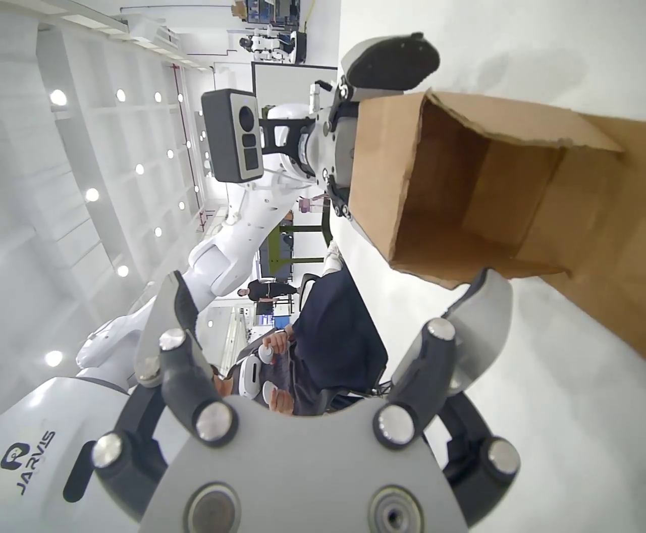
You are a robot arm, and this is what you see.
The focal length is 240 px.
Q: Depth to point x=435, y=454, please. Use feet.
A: 0.7 feet
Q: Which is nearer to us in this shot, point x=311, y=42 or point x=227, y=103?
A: Point x=227, y=103
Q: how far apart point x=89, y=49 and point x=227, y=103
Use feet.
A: 21.3 feet
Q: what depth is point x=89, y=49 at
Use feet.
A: 12.6 feet
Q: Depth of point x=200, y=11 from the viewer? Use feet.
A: 14.6 feet
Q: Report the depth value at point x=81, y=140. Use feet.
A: 13.1 feet
